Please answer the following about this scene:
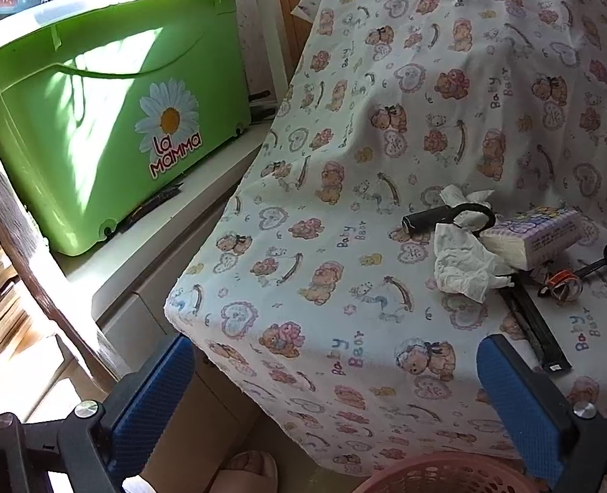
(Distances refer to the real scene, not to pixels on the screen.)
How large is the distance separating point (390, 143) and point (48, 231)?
387 mm

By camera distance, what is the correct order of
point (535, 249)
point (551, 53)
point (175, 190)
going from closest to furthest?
1. point (535, 249)
2. point (551, 53)
3. point (175, 190)

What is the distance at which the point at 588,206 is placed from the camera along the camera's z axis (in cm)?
25.2

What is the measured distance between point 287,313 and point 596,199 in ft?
1.037

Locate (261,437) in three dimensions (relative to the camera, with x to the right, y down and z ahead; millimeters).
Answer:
(-85, 357, 576)

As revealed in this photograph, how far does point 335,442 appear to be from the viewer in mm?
382

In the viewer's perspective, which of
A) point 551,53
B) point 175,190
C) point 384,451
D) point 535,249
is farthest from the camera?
point 175,190

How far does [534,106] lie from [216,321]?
342mm

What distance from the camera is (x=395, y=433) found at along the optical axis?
0.952 ft

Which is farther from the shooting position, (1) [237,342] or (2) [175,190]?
(2) [175,190]

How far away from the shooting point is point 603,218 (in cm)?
24.4

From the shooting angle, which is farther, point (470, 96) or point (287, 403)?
point (287, 403)

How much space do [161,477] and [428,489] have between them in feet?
1.210

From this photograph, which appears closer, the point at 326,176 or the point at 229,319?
the point at 229,319

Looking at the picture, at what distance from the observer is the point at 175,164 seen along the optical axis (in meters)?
0.437

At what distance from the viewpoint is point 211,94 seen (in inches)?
18.30

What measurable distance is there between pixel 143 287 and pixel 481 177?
0.372 metres

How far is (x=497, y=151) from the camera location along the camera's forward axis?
0.916 feet

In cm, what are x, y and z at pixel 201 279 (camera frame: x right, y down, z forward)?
(-9.5, 3.0, 31.0)

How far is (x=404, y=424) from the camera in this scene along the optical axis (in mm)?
258

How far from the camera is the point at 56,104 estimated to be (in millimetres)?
258

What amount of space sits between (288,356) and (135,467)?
174 mm

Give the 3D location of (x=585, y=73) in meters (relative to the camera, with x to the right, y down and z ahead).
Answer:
(0.265, -0.165, 0.215)
